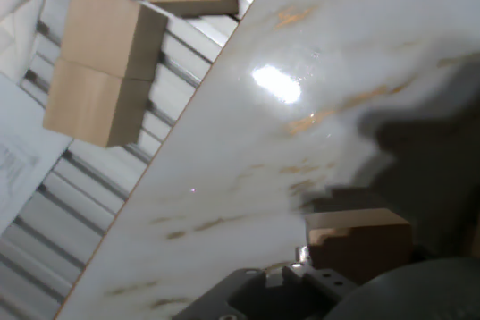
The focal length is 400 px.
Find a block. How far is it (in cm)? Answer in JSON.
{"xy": [96, 100], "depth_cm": 33.7}
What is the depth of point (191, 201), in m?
0.402
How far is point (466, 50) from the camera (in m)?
0.360
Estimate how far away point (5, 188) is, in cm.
41.4
